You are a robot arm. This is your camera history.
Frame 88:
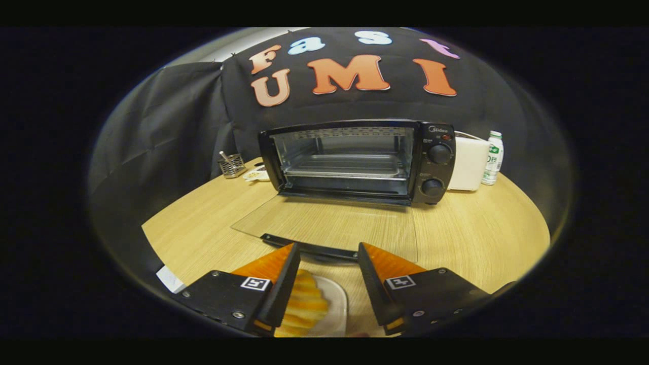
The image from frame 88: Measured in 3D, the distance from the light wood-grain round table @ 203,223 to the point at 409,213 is four hundred eighty millimetres.
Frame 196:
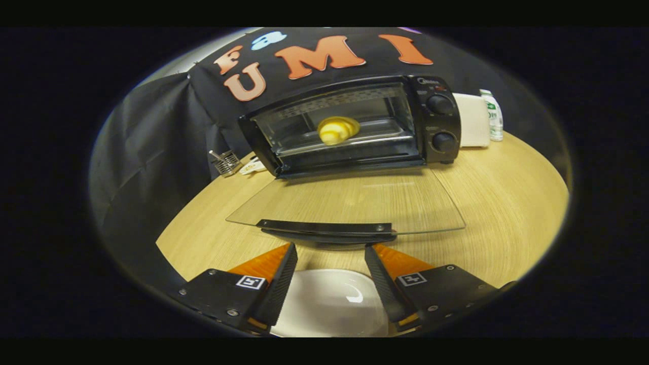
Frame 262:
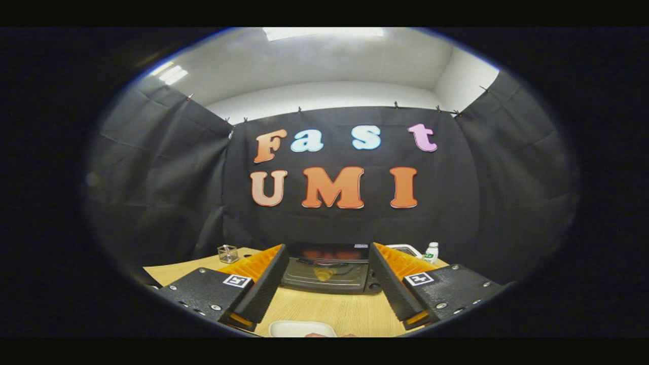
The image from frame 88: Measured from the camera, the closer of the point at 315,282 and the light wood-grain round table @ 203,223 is the point at 315,282.
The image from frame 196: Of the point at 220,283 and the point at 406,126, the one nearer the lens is the point at 220,283.
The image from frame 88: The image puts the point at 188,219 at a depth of three hundred fifty millimetres.
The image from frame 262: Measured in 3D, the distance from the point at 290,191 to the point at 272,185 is one hundred fifty-three millimetres.
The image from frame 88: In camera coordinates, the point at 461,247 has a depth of one hundred eighty millimetres.
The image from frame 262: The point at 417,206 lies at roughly nine hundred nineteen millimetres from the camera.
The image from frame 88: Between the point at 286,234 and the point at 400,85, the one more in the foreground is the point at 286,234.
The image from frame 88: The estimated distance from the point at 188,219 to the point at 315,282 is four hundred thirty-three millimetres.
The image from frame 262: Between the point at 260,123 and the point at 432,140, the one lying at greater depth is the point at 260,123.
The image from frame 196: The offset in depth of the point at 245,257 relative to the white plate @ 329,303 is ninety-two millimetres.
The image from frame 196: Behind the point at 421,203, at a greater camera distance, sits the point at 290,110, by sixty-three millimetres.
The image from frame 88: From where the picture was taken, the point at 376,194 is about three hundred millimetres away.
